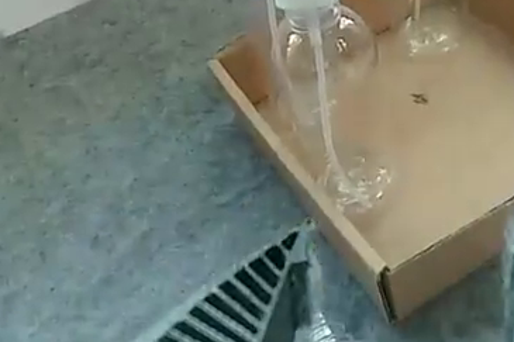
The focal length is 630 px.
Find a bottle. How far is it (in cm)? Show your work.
Pixel: (327, 44)
Edge pixels: (282, 49), (372, 34)
Size in pixels = √((372 − 282)² + (49 − 34)²) = 91 px
True size ≈ 3.4 cm
Distance = focal length × true size / size in pixels = 630 × 3.4 / 91 = 23.5 cm
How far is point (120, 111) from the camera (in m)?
0.362
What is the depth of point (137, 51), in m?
0.394
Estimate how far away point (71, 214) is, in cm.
31.8
